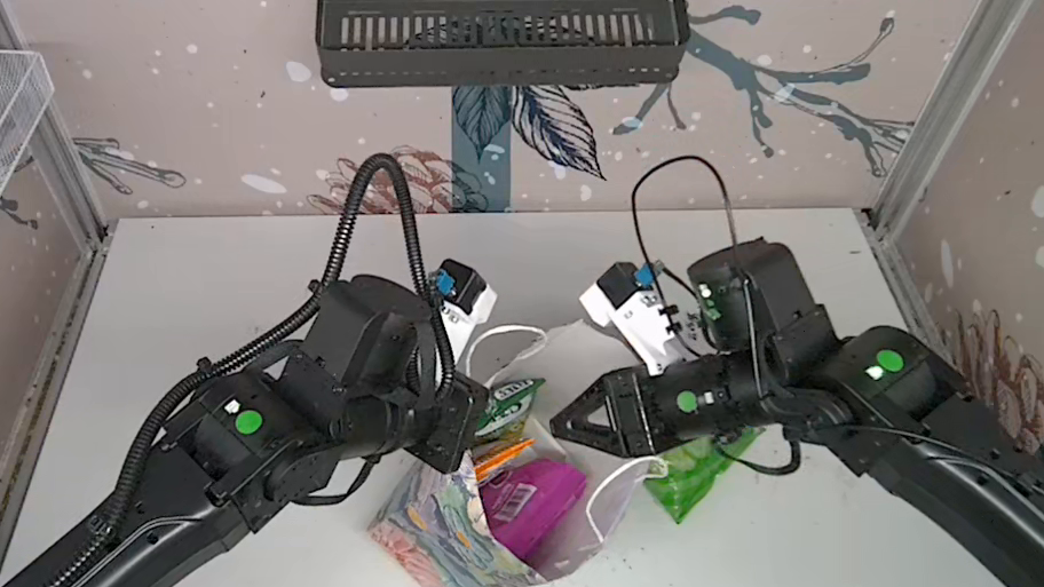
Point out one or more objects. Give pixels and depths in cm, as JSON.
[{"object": "black wire basket", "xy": [427, 31], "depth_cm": 106.7}]
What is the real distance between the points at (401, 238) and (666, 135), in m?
0.698
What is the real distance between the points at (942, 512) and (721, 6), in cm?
73.1
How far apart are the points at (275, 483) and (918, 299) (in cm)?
106.6
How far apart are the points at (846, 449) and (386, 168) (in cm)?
33.7
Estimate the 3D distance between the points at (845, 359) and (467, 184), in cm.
78.6
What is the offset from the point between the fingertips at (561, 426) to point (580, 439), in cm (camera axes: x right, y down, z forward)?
1.0, 0.5, -3.7
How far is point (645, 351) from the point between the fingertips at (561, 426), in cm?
10.9
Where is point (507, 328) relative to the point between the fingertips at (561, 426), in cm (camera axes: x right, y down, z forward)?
-4.9, -8.4, -5.7
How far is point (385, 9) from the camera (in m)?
0.962
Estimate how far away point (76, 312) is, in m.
1.205
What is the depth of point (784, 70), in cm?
108.9
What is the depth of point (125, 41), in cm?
104.8
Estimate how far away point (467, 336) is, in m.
0.620
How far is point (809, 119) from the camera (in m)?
1.151
